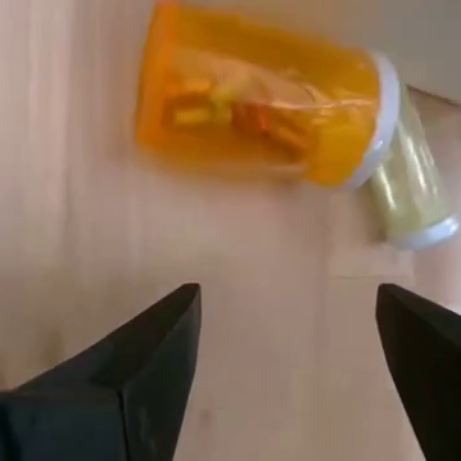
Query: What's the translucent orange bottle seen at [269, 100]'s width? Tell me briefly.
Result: Just about 4.4 cm.
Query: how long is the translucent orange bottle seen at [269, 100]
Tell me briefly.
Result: around 7.7 cm
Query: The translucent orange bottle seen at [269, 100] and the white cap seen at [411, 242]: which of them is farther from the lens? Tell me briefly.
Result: The white cap sits farther back.
